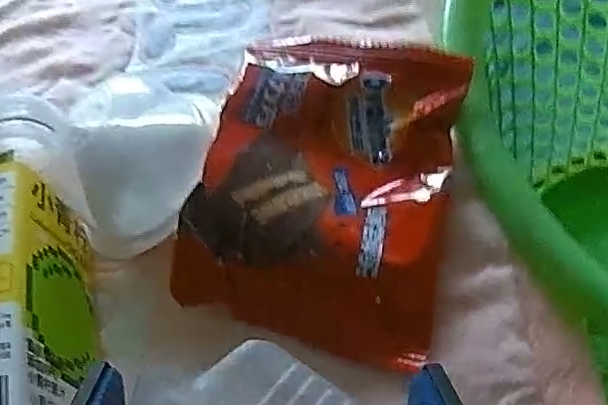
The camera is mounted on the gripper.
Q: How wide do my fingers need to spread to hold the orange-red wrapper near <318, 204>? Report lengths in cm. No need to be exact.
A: 8 centimetres.
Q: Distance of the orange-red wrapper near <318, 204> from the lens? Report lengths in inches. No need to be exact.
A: 7 inches.
